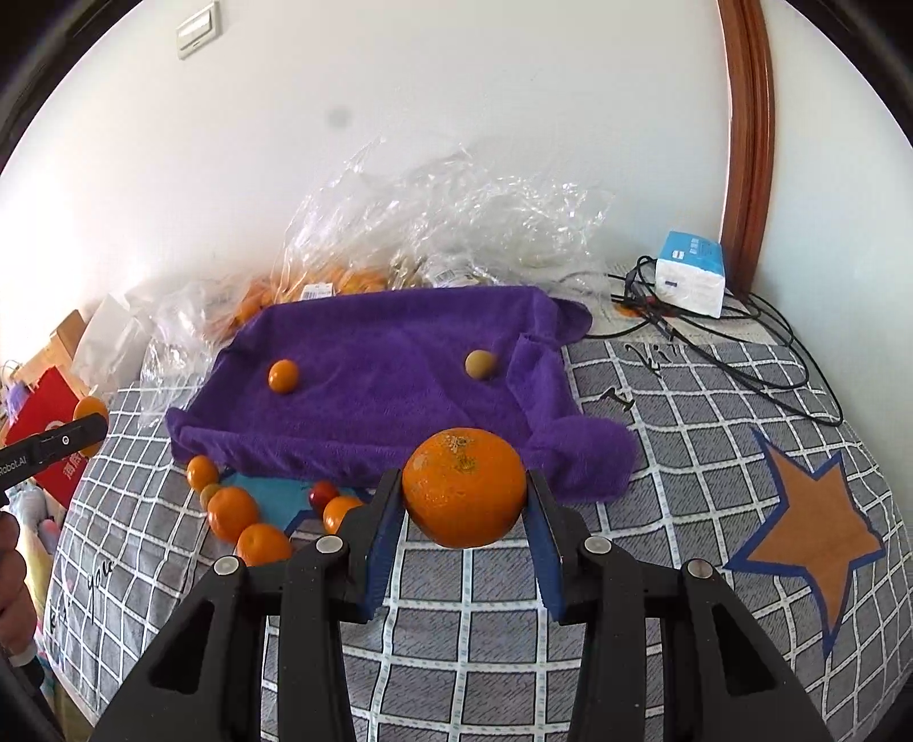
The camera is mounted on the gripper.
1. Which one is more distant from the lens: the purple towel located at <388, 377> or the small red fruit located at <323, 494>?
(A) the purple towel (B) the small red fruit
(A) the purple towel
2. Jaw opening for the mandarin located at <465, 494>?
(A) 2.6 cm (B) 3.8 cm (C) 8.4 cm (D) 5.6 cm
(B) 3.8 cm
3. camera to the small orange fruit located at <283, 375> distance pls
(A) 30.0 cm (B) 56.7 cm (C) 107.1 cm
(A) 30.0 cm
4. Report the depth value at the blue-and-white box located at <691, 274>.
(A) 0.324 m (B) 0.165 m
(A) 0.324 m
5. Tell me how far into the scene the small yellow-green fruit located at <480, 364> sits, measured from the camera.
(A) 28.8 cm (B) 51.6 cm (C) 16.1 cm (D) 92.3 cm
(A) 28.8 cm
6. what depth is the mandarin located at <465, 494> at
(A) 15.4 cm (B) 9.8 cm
(B) 9.8 cm
